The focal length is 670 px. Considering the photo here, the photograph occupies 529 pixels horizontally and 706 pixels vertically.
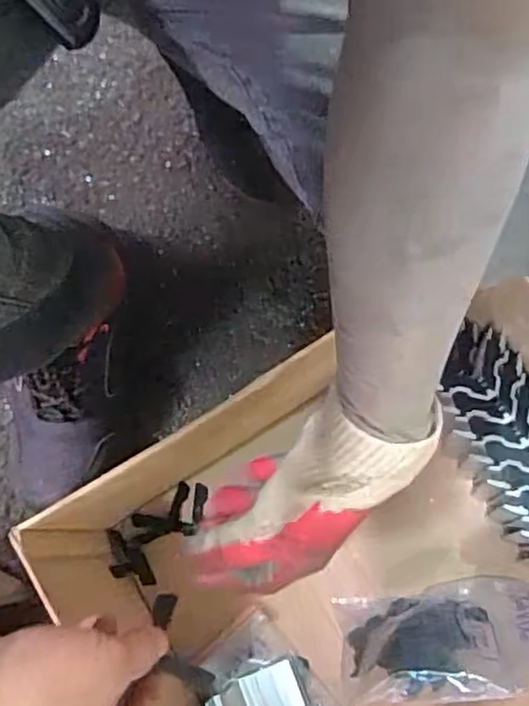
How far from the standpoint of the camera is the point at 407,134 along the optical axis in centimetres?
27.2

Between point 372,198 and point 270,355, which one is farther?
point 270,355

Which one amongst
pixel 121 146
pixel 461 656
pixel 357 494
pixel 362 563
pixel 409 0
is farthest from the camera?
pixel 121 146

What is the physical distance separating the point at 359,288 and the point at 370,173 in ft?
0.187

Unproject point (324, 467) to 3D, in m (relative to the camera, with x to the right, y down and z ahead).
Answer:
(0.034, 0.065, 0.373)

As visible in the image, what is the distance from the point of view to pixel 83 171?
0.770 m

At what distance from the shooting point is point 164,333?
27.94 inches

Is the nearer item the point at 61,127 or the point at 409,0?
the point at 409,0

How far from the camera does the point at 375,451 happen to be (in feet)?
1.163

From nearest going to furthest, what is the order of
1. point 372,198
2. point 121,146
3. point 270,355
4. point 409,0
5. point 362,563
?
point 409,0, point 372,198, point 362,563, point 270,355, point 121,146

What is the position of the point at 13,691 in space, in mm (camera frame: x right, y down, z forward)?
(-103, 140, 285)

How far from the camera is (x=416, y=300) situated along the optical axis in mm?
302

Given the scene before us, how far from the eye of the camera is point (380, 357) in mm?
323

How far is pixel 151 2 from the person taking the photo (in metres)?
0.409

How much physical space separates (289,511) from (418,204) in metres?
0.184

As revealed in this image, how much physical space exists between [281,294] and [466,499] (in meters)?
0.276

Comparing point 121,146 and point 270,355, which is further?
point 121,146

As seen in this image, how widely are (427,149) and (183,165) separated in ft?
1.720

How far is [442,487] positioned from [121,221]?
43.6cm

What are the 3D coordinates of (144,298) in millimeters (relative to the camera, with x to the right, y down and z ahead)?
(-123, -57, 720)

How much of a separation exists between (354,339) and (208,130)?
0.434 metres

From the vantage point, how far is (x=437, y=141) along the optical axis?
10.54 inches

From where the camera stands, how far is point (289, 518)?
1.221 ft
